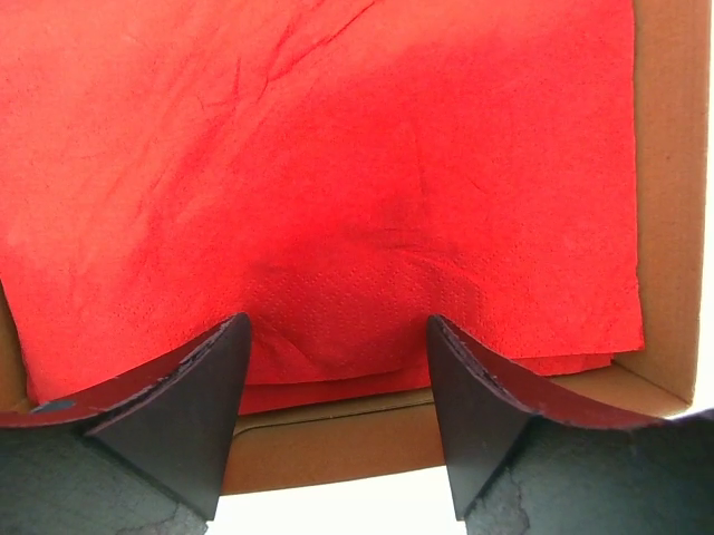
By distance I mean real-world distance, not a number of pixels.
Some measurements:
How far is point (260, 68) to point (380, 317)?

8.8 centimetres

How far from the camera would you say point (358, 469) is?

12.8 centimetres

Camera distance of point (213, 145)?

13.8 centimetres

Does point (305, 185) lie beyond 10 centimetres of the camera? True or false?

true

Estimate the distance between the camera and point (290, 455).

13.4 centimetres

